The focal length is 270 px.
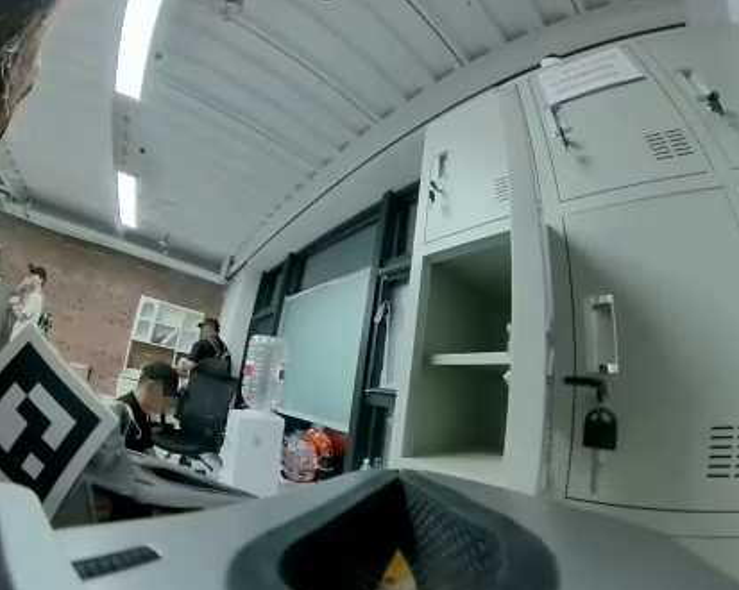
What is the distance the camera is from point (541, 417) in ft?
0.38

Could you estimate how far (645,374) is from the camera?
216 millimetres

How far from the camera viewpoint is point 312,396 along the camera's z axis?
208.2 centimetres

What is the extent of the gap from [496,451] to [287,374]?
2309 millimetres

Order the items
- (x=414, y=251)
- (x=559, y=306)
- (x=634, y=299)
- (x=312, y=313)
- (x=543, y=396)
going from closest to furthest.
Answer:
(x=543, y=396), (x=634, y=299), (x=559, y=306), (x=414, y=251), (x=312, y=313)

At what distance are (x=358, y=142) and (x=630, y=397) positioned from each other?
222.9cm

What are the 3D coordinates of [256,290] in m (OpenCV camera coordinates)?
(-1.617, -0.089, 3.803)

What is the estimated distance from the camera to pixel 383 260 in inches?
72.60

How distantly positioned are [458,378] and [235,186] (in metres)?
2.89

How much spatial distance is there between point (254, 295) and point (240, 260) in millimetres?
551

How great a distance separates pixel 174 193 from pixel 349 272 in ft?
7.54

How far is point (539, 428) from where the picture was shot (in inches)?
4.43

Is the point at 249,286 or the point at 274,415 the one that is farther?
the point at 249,286

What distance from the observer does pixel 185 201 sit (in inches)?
111.91

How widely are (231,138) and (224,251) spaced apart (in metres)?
2.32

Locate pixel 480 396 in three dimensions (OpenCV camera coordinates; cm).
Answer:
(31.0, 27.9, 67.8)

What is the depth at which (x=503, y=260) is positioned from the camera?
20.65 inches

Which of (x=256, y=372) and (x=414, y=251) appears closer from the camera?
(x=414, y=251)

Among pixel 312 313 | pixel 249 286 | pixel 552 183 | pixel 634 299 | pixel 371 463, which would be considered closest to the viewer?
pixel 634 299

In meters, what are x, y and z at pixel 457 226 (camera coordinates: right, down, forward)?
(0.176, -0.144, 0.533)

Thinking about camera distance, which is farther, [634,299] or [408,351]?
[408,351]

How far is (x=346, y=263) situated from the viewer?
7.899 ft

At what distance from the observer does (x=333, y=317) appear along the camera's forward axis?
7.189 ft
